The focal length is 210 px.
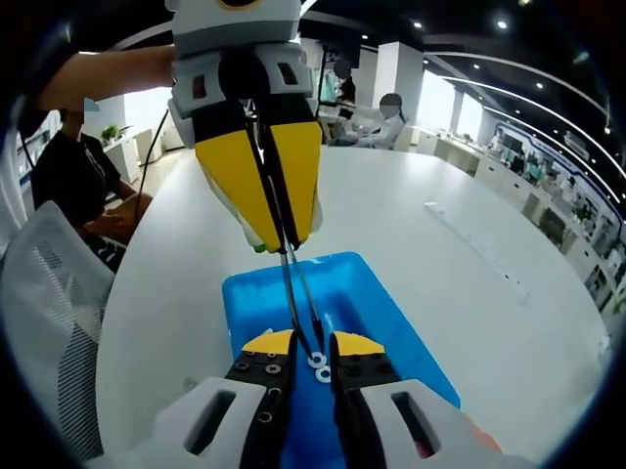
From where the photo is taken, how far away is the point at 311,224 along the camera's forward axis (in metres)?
0.07

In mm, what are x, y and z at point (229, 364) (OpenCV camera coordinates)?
(-73, 107, 140)

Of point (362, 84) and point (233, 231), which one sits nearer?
point (233, 231)

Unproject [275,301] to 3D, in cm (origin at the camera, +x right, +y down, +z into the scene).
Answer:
(-3.7, 5.7, 17.9)

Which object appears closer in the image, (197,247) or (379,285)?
(379,285)

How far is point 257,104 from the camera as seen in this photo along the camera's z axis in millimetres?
76

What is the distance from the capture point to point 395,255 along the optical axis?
0.27 metres

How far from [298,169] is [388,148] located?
7.106 feet

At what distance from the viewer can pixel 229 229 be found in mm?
286

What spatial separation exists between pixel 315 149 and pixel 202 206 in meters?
0.33

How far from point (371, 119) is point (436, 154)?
1.15 meters

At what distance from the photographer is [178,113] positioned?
0.06m

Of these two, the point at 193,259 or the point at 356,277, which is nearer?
the point at 356,277

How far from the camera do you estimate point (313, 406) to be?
0.12m

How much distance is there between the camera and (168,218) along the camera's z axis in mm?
295

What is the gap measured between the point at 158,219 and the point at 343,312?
340mm

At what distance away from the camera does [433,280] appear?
0.773 feet
